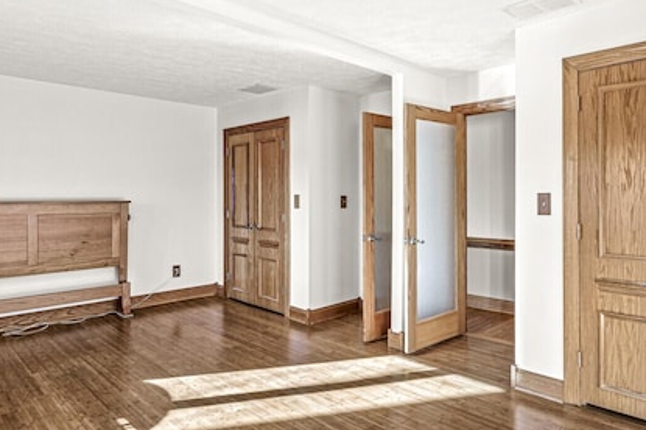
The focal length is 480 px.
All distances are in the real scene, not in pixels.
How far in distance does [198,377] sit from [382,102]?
326 cm

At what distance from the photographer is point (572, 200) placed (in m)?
2.83

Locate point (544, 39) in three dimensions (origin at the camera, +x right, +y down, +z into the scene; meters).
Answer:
(1.43, -1.14, 2.94)

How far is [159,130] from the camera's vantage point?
608 cm

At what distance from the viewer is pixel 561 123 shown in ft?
9.43

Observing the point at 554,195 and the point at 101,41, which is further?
the point at 101,41

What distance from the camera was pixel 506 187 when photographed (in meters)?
5.22

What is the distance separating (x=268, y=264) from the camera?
570 centimetres

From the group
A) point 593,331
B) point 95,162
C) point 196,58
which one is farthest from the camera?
point 95,162

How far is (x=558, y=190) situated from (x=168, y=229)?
15.4 ft

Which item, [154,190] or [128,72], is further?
[154,190]

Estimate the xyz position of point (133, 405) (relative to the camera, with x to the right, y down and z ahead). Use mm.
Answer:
(-1154, 1179, 3253)

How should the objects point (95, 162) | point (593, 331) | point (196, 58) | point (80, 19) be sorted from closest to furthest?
point (593, 331)
point (80, 19)
point (196, 58)
point (95, 162)

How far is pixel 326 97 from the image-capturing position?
17.1ft

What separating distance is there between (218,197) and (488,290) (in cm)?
358

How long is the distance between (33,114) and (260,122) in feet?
7.26

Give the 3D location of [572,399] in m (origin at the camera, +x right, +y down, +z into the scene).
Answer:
(1.55, 1.15, 2.87)

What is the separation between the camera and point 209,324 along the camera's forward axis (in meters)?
5.17

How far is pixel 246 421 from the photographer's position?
2.94 m

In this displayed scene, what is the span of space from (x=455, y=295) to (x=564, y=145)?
2035 millimetres

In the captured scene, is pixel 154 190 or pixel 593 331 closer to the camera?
pixel 593 331

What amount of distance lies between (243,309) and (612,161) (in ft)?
14.2

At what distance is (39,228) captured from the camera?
516 cm
